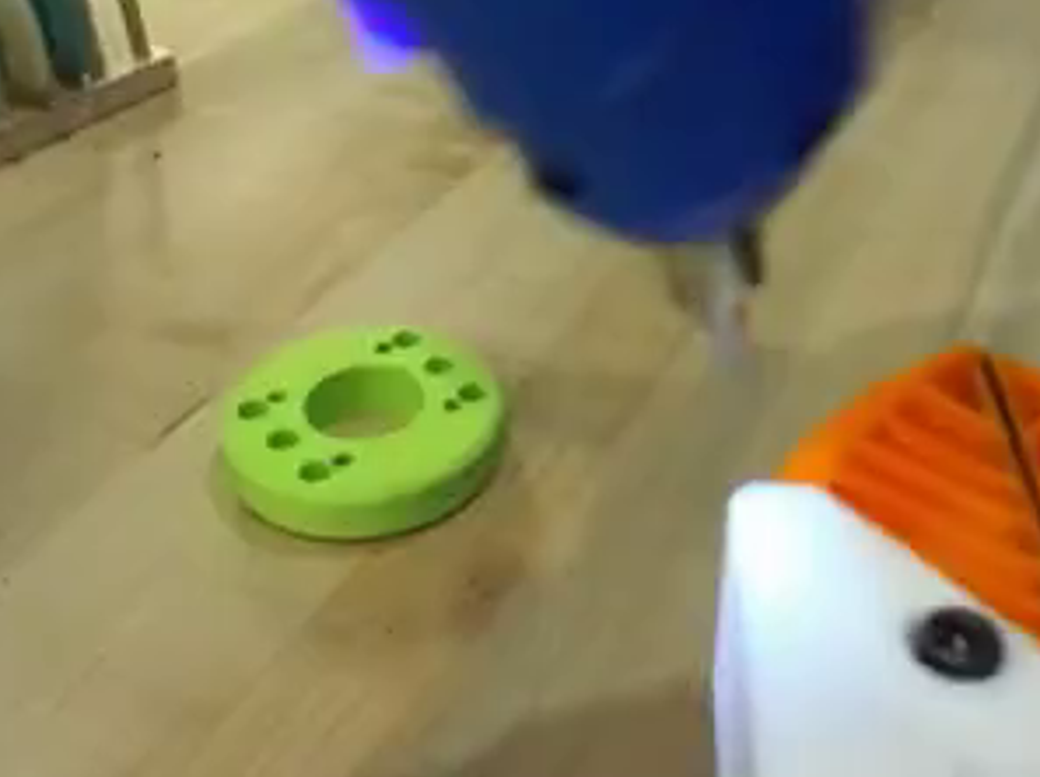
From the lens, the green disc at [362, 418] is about 425 millimetres away.
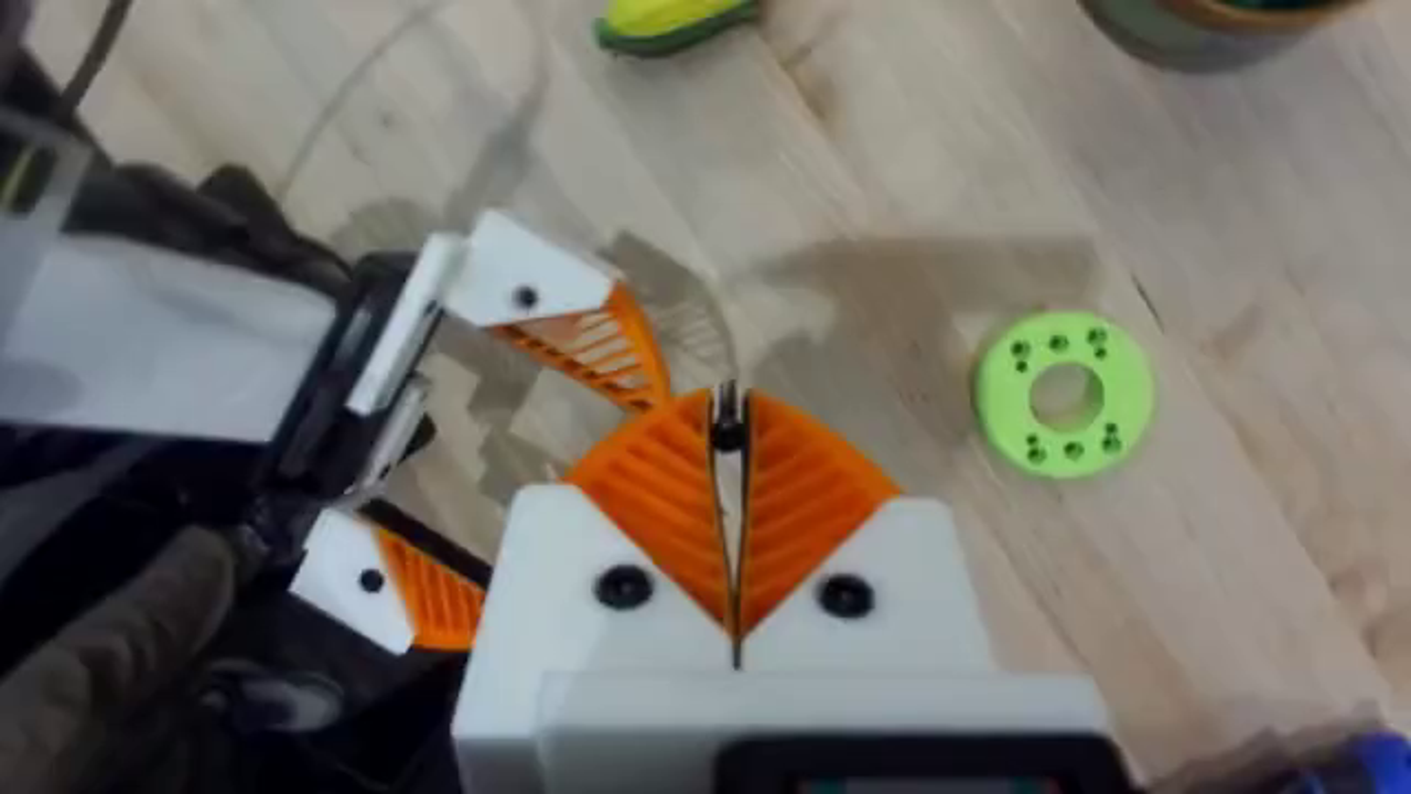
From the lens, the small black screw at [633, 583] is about 128 millimetres away.
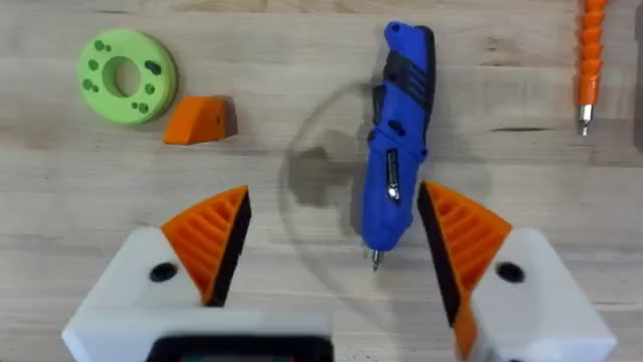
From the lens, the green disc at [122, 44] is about 340 millimetres away.
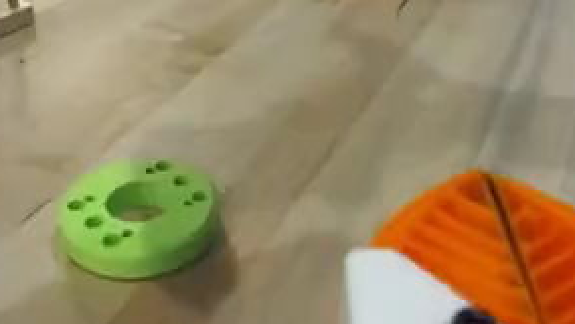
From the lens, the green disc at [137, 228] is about 389 millimetres away.
